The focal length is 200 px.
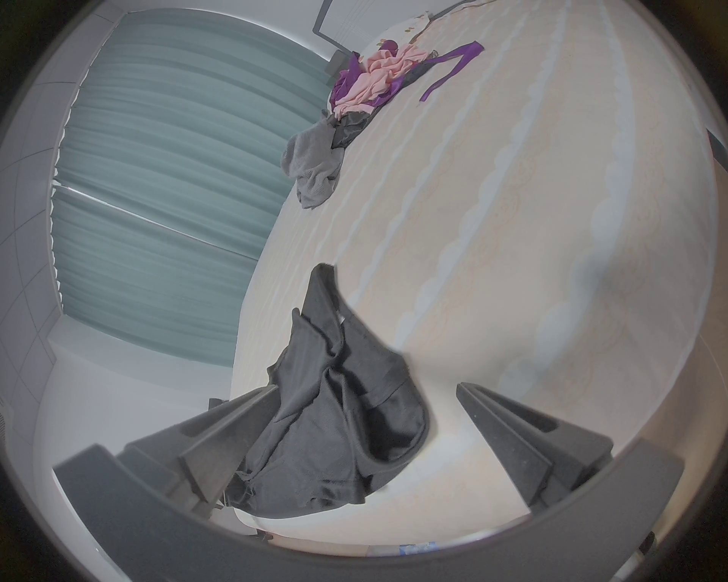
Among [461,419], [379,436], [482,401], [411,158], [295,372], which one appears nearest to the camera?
[482,401]

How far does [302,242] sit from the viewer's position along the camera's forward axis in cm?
41.9

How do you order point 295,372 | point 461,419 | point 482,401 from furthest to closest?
point 295,372 > point 461,419 > point 482,401

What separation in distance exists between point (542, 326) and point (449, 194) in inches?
4.50

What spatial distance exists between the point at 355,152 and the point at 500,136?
0.317 meters

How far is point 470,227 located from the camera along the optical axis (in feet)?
0.383

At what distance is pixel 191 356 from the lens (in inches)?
73.51

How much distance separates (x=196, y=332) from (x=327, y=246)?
2.378m

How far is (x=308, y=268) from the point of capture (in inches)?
13.23

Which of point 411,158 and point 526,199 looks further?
point 411,158

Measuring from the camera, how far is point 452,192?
0.444ft

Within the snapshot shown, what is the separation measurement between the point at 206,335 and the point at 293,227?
2121mm

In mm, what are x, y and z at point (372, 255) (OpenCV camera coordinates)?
(9, -36, 197)

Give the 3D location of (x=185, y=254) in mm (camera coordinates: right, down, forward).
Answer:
(-1538, -317, 1322)

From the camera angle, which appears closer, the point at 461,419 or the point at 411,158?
the point at 461,419

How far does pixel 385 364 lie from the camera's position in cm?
13.8

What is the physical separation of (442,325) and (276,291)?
0.465 m

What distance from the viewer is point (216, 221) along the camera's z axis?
130.0cm

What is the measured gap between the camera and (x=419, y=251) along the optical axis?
0.485 feet

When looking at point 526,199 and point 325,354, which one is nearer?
point 526,199

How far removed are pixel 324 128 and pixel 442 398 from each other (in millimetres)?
550

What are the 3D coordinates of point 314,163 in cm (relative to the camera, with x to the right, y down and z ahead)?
(-10.2, -26.6, 35.9)

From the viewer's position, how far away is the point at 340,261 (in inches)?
9.75
